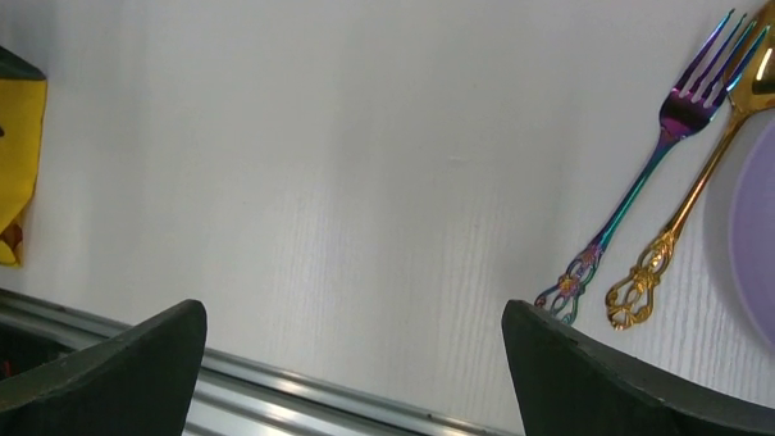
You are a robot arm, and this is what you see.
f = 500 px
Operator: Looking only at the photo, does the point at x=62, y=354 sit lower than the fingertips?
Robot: yes
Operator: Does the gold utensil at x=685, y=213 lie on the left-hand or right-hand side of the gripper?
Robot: right
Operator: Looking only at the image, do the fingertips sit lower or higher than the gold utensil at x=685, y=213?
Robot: lower
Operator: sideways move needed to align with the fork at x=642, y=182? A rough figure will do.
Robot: 17 centimetres right
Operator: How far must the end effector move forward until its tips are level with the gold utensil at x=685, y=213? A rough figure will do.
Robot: roughly 11 centimetres
